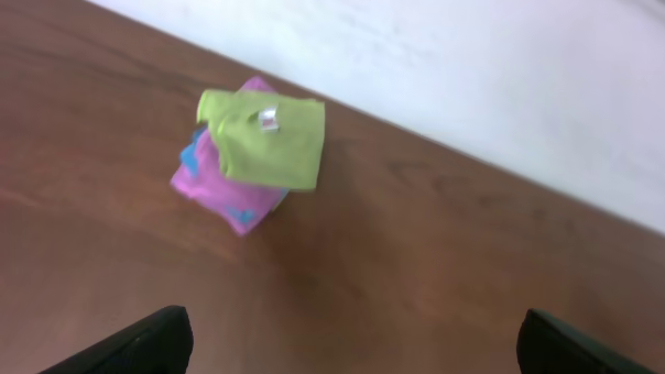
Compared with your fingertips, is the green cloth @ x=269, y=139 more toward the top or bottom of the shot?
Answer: top
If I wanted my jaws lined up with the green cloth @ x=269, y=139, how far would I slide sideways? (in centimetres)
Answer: 10.2 cm to the left
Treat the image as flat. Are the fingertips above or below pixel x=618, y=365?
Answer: above
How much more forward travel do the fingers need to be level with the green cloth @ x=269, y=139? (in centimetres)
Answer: approximately 35.9 cm
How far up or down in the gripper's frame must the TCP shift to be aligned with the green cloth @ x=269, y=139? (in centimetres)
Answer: 5.6 cm down
